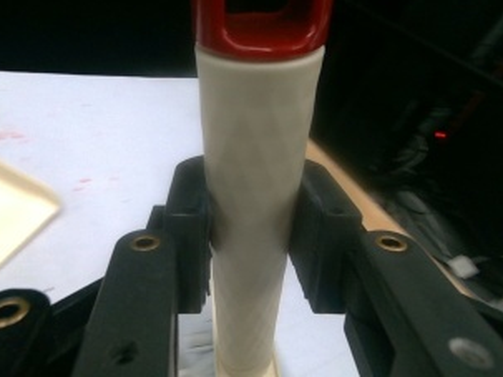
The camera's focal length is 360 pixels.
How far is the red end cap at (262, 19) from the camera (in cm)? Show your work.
Actual size ≈ 2.5 cm
Edges: (195, 19), (327, 19)
Size in the image = 327 - 195 = 132 px
Distance from the camera = focal length × actual size / size in the image = 360 × 2.5 / 132 = 6.8 cm
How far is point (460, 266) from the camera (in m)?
1.430
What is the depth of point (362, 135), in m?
1.385
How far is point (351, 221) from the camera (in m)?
0.075
